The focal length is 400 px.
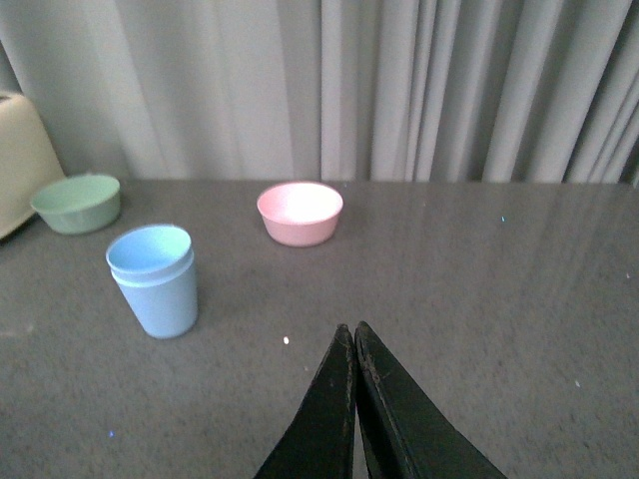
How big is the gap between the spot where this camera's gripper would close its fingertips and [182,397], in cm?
30.7

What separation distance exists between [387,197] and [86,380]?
0.507m

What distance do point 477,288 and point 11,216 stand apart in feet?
2.166

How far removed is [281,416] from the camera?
338 millimetres

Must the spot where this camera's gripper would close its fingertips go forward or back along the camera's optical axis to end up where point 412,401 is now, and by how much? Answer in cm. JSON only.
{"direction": "back", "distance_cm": 2.9}

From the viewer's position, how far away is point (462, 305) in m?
0.455

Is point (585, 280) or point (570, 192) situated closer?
point (585, 280)

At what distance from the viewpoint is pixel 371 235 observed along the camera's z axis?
0.580 meters

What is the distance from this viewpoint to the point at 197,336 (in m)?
0.414

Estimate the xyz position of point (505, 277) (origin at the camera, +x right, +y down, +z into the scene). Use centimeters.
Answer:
(23.4, 4.3, 49.8)

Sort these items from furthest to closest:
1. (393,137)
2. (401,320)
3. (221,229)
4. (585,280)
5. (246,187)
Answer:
(246,187) > (393,137) > (221,229) > (585,280) > (401,320)

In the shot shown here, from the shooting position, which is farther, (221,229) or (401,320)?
(221,229)

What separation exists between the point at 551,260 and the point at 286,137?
45.2 cm

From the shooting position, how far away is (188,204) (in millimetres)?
660

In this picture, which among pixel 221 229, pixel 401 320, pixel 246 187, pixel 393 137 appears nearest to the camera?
pixel 401 320

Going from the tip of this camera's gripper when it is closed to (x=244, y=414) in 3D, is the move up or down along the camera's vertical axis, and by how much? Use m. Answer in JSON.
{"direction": "down", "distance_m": 0.124}

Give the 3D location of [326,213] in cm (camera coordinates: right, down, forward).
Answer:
(1.1, -4.6, 59.1)

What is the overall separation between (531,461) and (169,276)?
341 millimetres

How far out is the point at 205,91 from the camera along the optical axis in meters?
0.668

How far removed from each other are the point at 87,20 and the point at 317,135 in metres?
0.393

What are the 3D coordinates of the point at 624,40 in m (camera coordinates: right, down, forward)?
(0.440, -0.294, 0.570)

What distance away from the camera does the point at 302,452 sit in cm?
6.0

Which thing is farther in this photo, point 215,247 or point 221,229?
point 221,229

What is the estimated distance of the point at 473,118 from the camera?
2.200 feet

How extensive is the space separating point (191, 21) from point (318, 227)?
1.240 ft

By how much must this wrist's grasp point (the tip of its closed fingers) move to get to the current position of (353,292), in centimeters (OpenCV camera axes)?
(3.3, 3.5, 37.2)

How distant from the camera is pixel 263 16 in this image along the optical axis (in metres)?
0.570
